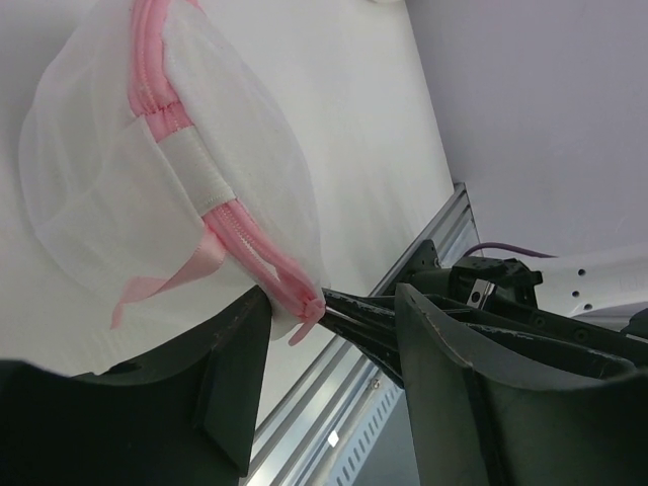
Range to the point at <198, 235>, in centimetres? 12.2 centimetres
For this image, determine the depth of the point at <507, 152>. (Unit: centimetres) 65.9 centimetres
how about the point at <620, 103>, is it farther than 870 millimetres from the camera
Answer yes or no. no
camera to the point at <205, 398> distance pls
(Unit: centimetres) 7.5 centimetres
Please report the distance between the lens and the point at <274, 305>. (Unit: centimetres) 14.5 centimetres
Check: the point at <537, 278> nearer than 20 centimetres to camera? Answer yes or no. no
